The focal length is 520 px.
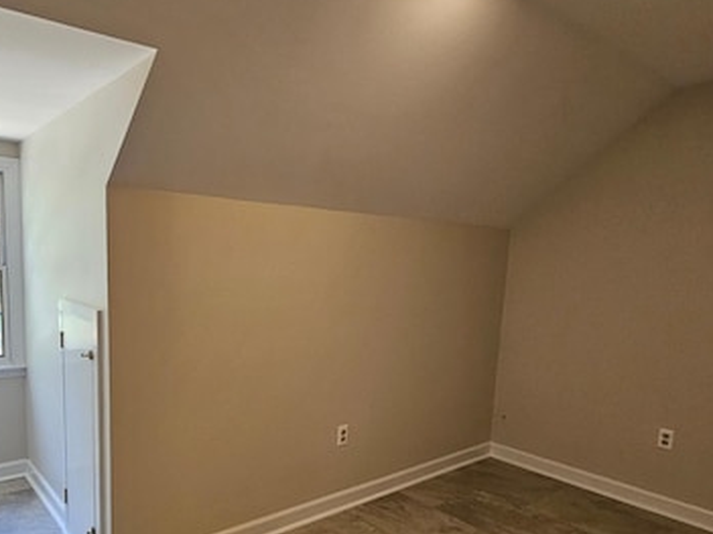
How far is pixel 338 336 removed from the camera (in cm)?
302

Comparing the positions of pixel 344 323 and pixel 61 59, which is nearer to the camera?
pixel 61 59

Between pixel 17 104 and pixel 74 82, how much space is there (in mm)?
530

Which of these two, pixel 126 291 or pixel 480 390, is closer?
pixel 126 291

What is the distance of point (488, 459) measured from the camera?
420 cm

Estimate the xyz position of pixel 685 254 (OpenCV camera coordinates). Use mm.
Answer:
(1901, -33, 3566)

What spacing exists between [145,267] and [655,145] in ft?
10.4

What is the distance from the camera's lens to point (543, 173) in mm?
3769

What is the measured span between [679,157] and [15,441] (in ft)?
14.8

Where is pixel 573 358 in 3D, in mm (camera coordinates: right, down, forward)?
(1467, 675, 3947)

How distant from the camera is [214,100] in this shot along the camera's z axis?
1.97 m

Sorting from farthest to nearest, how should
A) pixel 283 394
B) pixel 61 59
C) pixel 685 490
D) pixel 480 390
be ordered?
1. pixel 480 390
2. pixel 685 490
3. pixel 283 394
4. pixel 61 59

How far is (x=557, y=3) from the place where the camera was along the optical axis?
2.41 metres

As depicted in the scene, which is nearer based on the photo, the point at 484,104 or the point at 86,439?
the point at 86,439

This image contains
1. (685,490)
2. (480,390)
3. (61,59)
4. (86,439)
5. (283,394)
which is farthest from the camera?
(480,390)

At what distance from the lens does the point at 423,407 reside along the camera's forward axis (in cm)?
366

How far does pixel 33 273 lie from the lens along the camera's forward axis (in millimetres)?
2841

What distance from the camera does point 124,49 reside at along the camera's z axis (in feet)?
5.68

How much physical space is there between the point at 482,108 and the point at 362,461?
2.11 metres

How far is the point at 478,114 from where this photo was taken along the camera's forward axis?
285cm

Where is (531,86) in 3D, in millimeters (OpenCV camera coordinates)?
(798, -851, 2853)

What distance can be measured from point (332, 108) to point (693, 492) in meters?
3.16

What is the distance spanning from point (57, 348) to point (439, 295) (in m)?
2.46
